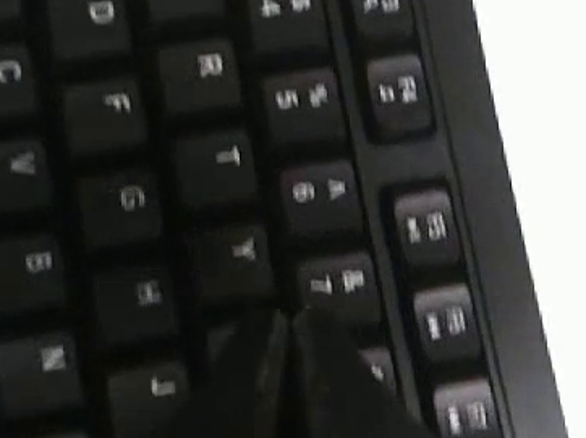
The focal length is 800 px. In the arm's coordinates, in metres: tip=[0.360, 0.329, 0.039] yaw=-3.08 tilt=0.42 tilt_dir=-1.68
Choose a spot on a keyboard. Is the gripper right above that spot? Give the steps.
Keyboard: at (152, 88)
Going straight down, the gripper lands at: (272, 375)
Offset right in the image: about -0.024 m
Offset up in the image: about 0.055 m
Image right, in the arm's axes = (cos(yaw), sin(yaw)) = (cos(-3.08), sin(-3.08)) = (-0.998, -0.062)
Image up, in the arm's axes = (-sin(yaw), cos(yaw)) = (0.062, -0.998)
Move = offset right * image right + offset up * image up = -0.024 * (-0.998, -0.062) + 0.055 * (0.062, -0.998) = (0.027, -0.053) m
New position = tip + move = (0.360, 0.329) + (0.027, -0.053) = (0.387, 0.276) m
Distance to move = sqrt(0.027^2 + (-0.053)^2) = 0.059 m
Lined up (within 0.02 m)? 0.059 >= 0.02, so no
